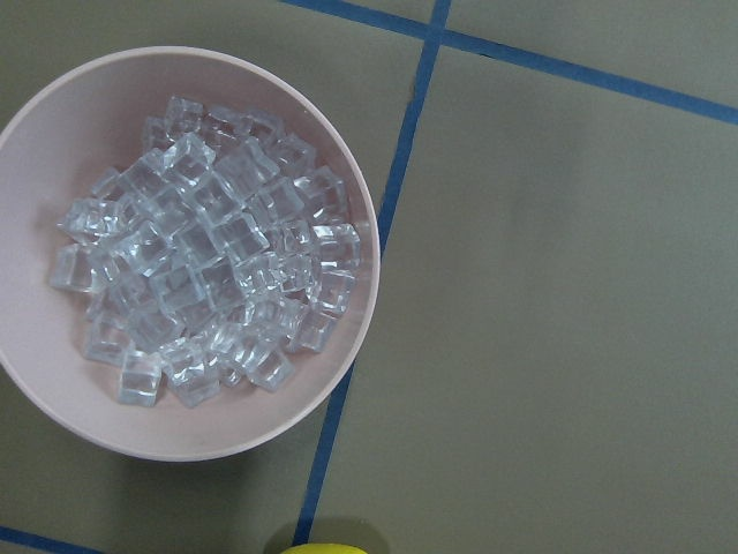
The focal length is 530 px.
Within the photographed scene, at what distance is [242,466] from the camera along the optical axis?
14.38 inches

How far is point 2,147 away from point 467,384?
0.30m

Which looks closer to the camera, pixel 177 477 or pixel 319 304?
pixel 319 304

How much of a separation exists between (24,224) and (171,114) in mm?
98

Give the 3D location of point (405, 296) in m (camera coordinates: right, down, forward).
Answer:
(0.023, 0.014, 0.356)

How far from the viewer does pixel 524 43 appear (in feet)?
1.13

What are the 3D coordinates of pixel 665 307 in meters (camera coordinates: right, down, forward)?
(0.198, 0.022, 0.356)

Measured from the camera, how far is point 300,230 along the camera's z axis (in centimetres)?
29.9

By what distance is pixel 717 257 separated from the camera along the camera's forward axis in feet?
1.16

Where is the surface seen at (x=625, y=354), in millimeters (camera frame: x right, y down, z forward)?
(172, 54, 359)

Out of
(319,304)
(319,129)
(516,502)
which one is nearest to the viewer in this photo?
(319,129)

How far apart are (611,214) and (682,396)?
0.13 meters

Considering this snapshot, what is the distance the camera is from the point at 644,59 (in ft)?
1.13

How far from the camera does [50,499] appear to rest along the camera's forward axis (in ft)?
1.20

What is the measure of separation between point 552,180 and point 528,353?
0.12m

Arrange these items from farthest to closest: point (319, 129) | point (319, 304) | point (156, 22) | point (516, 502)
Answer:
point (516, 502) → point (156, 22) → point (319, 304) → point (319, 129)

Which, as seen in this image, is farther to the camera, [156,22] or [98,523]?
[98,523]

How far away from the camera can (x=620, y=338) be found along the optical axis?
358 millimetres

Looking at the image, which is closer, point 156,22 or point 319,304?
point 319,304

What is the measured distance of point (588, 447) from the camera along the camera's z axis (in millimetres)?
363

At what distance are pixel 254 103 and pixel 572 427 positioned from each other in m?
0.29

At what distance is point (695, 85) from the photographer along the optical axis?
346mm

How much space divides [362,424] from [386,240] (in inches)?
4.94
